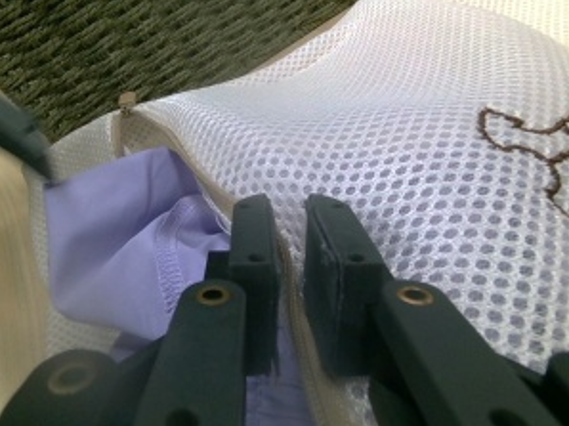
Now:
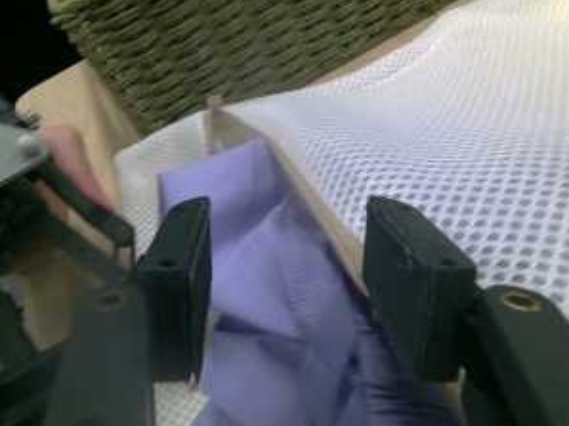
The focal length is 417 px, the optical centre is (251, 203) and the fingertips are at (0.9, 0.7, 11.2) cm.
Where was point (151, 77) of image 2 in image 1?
[60, 86]
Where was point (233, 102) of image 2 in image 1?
[147, 100]
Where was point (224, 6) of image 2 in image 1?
[130, 8]
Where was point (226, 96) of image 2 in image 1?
[142, 97]
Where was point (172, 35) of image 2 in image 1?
[77, 40]
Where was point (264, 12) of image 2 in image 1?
[174, 11]
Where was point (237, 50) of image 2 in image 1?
[152, 52]
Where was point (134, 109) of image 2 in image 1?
[46, 120]
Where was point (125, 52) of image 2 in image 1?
[26, 62]
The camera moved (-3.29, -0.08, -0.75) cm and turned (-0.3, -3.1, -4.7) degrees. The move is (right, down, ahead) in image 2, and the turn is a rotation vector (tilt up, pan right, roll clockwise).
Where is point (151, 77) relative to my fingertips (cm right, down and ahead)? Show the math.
Match in image 1: (60, 86)
Lens distortion: small
Corrected for the turn = (60, 86) rotated by (0.3, 3.1, 4.7) degrees = (96, 72)
Parallax in x = 96 - 151 = -55 px
Pixels from centre = 96 - 251 = -155 px
Depth = (focal length * move right - pixels from centre * move ahead) / parallax = (417 * (-3.29) - (-155) * (-0.75)) / (-55) = (-1371.93 - 116.25) / (-55) = -1488.18 / (-55) = 27.1 cm
Right of the camera = (x - centre x) * depth / focal length = (151 - 251) * 27.1 / 417 = -6.5 cm
Down from the camera = (y - centre y) * depth / focal length = (77 - 203) * 27.1 / 417 = -8.2 cm
Offset = (right, down, depth) - fingertips = (-6.5, -8.2, 27.1) - (0.9, 0.7, 11.2) = (-7.4, -8.9, 15.9) cm
If I closed now, would that point be between the fingertips? no
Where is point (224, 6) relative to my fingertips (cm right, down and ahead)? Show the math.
Match in image 1: (130, 8)
Lens distortion: small
Corrected for the turn = (130, 8) rotated by (0.3, 3.1, 4.7) degrees = (170, 0)
Parallax in x = 170 - 224 = -54 px
Pixels from centre = 170 - 251 = -81 px
Depth = (focal length * move right - pixels from centre * move ahead) / parallax = (417 * (-3.29) - (-81) * (-0.75)) / (-54) = (-1371.93 - 60.75) / (-54) = -1432.68 / (-54) = 26.5 cm
Right of the camera = (x - centre x) * depth / focal length = (224 - 251) * 26.5 / 417 = -1.7 cm
Down from the camera = (y - centre y) * depth / focal length = (6 - 203) * 26.5 / 417 = -12.5 cm
Offset = (right, down, depth) - fingertips = (-1.7, -12.5, 26.5) - (0.9, 0.7, 11.2) = (-2.6, -13.2, 15.3) cm
If I closed now, would that point be between the fingertips? no
